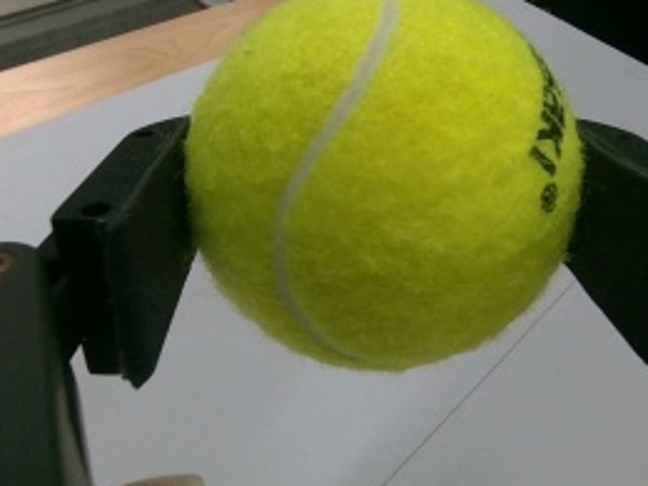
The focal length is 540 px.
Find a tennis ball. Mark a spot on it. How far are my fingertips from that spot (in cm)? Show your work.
Where the fingertips would meet: pixel (365, 178), depth ≈ 10.8 cm
Tennis ball: pixel (387, 158), depth ≈ 7.7 cm
Forward = object depth - fingertip depth = 7.7 - 10.8 = -3.1 cm
Right of the fingertips ≈ 0.2 cm
Down from the fingertips ≈ -0.2 cm
Distance = √(forward² + right² + down²) = √((-3.1)² + 0.2² + (-0.2)²) = 3.1 cm
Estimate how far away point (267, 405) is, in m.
0.246
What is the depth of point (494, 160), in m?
0.080
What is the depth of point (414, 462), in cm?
23.6
